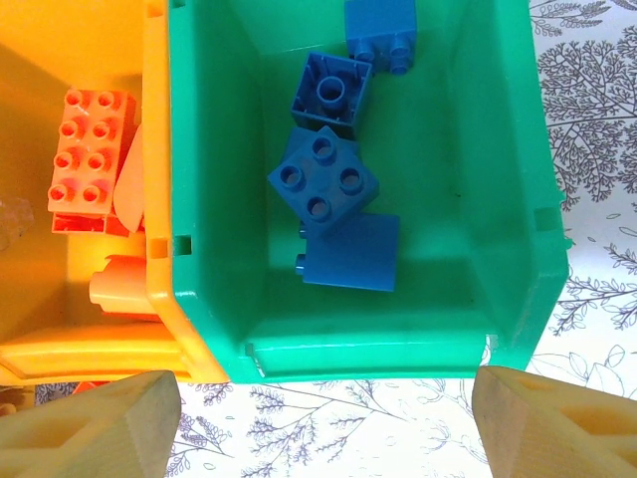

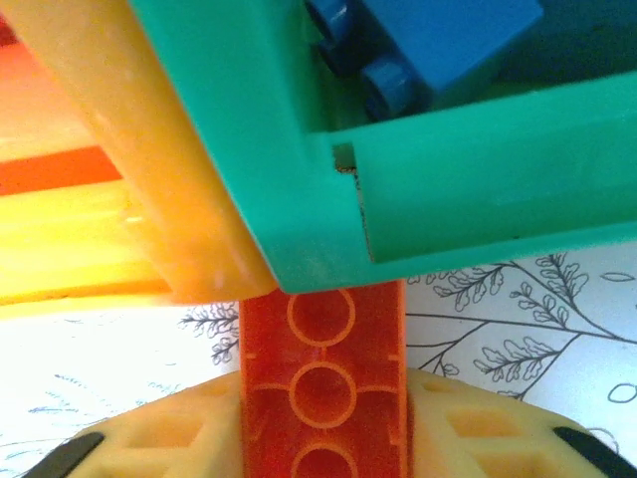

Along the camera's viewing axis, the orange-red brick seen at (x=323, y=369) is 8.0 centimeters out.
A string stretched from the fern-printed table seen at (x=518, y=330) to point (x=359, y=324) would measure 4.0 centimeters.
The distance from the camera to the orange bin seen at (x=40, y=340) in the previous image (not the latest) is 17.7 centimeters.
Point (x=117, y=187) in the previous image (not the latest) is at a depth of 18.4 centimeters.
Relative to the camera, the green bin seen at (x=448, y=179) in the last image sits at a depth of 4.8 centimeters.
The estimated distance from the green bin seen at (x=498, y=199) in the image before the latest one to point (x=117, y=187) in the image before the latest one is 16.7 centimeters.
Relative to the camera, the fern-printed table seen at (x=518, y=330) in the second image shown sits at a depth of 9.0 centimeters.
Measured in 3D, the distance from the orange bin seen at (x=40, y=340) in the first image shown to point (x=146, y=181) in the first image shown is 10.5 centimeters.
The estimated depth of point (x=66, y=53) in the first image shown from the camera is 19.6 centimeters.
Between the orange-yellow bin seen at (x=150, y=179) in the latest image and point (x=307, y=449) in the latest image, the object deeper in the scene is point (x=307, y=449) in the latest image.
